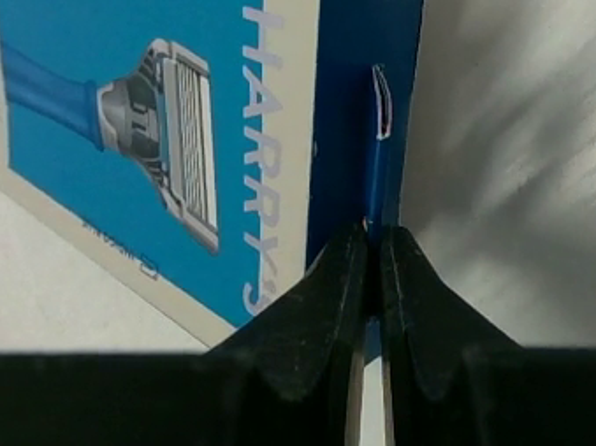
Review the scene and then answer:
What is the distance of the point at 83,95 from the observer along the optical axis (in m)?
0.18

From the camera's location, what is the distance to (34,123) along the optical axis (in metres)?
0.21

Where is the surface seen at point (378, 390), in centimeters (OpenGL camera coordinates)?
(2.2, -4.4, -18.9)

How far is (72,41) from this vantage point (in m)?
0.18

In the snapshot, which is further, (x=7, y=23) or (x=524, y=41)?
(x=7, y=23)

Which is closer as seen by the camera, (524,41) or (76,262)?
(524,41)

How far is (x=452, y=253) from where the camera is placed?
0.17 m

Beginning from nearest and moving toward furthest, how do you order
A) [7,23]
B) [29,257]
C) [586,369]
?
[586,369], [7,23], [29,257]

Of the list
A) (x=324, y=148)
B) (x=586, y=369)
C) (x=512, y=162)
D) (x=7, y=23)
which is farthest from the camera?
(x=7, y=23)

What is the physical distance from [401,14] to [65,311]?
211 mm

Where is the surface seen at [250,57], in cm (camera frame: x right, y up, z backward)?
(-0.9, 3.2, -13.3)

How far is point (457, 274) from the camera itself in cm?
17.0

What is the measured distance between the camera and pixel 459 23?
0.530 ft

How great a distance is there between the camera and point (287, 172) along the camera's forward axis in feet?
0.45

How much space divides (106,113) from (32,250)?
150 millimetres

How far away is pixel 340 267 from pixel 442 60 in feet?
0.24

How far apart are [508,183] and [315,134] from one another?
0.181 ft

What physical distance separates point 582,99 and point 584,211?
0.03 metres

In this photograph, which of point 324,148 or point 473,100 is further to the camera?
point 473,100

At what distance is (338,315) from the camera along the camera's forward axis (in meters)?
0.10

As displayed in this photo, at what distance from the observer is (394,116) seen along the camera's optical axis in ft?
0.47

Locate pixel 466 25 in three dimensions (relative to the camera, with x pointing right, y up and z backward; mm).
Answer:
(41, 48, -160)
